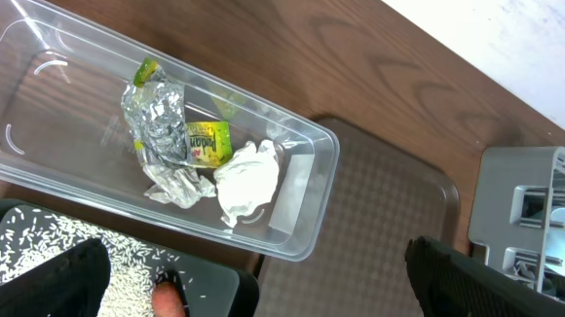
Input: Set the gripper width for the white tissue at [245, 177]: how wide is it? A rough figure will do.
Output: around 63 mm
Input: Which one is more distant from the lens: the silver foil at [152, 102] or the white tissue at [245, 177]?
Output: the white tissue
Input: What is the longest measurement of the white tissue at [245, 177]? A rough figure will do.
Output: around 89 mm
